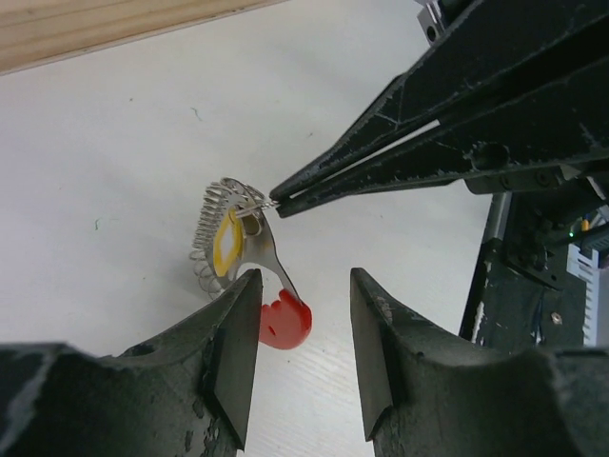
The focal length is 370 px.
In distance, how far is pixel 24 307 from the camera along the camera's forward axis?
0.804 feet

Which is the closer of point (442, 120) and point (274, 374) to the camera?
point (442, 120)

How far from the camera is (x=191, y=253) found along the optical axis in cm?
28.5

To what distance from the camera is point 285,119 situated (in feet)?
1.228

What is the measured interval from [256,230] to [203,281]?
14.0 cm

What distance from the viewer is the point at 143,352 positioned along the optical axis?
0.071 meters

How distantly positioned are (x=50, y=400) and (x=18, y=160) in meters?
0.330

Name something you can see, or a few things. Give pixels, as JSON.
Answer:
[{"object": "keyring", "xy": [285, 322]}]

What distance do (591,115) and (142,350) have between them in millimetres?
105

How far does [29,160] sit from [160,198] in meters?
0.102

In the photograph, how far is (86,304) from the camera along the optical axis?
0.256 m

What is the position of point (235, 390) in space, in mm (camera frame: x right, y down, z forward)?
(-19, 41, 94)

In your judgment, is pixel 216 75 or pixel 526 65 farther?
pixel 216 75

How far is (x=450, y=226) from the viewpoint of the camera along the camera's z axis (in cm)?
37.6

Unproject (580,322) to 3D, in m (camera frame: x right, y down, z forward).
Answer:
(0.268, 0.093, 0.363)

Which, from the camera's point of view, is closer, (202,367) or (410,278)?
(202,367)

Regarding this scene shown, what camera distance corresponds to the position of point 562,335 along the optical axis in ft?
1.149

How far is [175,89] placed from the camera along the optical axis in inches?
13.88
